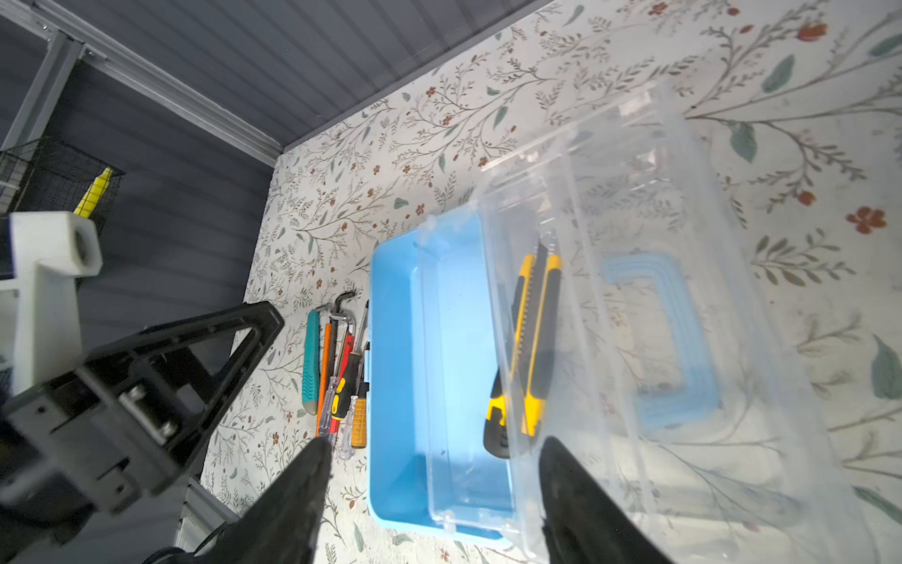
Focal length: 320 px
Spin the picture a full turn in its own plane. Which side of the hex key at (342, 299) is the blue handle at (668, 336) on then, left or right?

right

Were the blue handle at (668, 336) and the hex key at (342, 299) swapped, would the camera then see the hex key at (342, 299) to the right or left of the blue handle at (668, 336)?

right

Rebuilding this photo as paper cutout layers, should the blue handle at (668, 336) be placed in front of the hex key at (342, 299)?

yes

